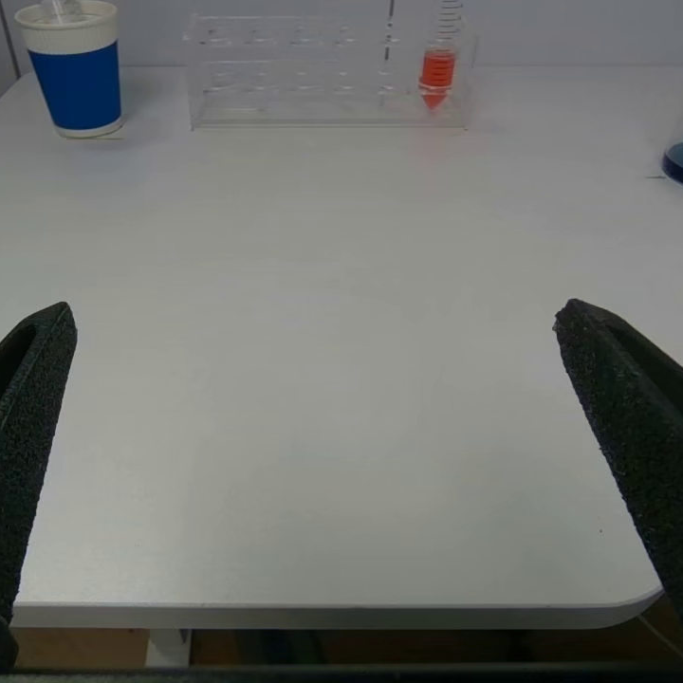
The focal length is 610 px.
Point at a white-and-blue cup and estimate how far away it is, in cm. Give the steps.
Position in the image: (74, 46)
Edges: (35, 72), (118, 66)
Span in pixels = sqrt((118 - 35)^2 + (72 - 66)^2) = 83 px
Physical span: about 6.4 cm
Distance = focal length * physical span / span in pixels = 610 * 6.4 / 83 = 47.0 cm
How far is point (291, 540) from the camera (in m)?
0.229
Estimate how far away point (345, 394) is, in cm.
28.7
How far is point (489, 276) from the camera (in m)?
0.358
